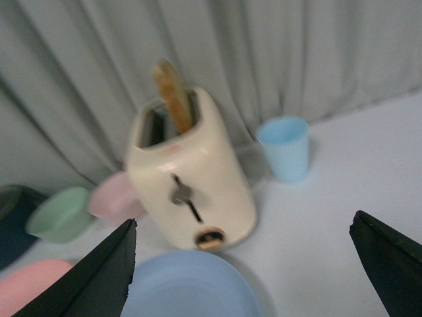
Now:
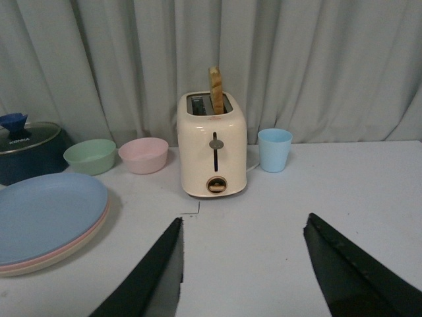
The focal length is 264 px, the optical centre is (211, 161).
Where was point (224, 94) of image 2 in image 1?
[193, 93]
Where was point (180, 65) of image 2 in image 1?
[122, 71]
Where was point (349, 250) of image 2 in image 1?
on the gripper
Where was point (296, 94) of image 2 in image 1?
[299, 58]
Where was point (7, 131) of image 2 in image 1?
out of view
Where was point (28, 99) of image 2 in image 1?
out of view
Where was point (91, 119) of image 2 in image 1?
[51, 168]
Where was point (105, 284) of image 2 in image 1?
out of view
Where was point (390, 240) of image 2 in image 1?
out of view
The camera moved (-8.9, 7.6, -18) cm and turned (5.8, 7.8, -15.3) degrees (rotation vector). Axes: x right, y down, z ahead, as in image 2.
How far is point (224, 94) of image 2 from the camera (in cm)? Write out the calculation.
Same point in image 1: (193, 93)
Lens distortion: small
Corrected for the turn = (193, 93) rotated by (-5.8, -7.8, 15.3) degrees = (173, 113)
Shift in x = 173 - 224 = -51 px
Pixels from centre = 173 - 211 = -38 px
Depth = (focal length * move right - pixels from centre * move ahead) / shift = (264 * (-8.9) - (-38) * (-18)) / (-51) = (-2349.6 - 684) / (-51) = -3033.6 / (-51) = 59.5 cm
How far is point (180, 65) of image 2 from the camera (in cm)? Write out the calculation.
Same point in image 1: (122, 71)
Lens distortion: small
Corrected for the turn = (122, 71) rotated by (-5.8, -7.8, 15.3) degrees = (109, 71)
Shift in x = 109 - 180 = -71 px
Pixels from centre = 109 - 211 = -102 px
Depth = (focal length * move right - pixels from centre * move ahead) / shift = (264 * (-8.9) - (-102) * (-18)) / (-71) = (-2349.6 - 1836) / (-71) = -4185.6 / (-71) = 59.0 cm
